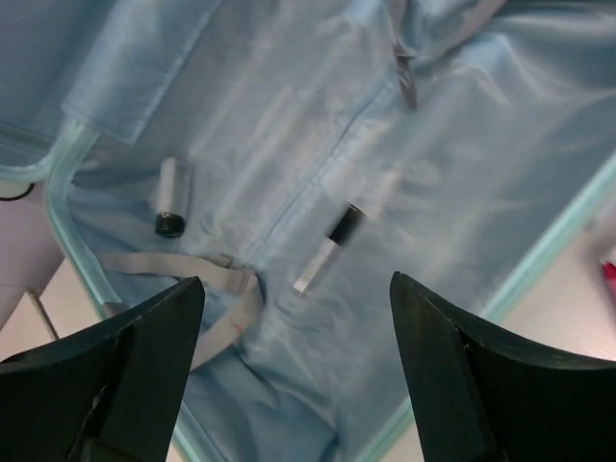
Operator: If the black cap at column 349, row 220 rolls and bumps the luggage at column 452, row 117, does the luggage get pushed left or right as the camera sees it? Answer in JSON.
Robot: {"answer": "right"}
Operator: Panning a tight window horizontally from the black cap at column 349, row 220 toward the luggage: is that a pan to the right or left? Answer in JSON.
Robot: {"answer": "right"}
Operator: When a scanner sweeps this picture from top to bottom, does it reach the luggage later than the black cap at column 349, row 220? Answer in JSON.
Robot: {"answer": "no"}
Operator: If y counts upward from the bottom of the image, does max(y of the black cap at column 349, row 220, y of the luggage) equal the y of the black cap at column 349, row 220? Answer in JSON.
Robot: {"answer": "no"}
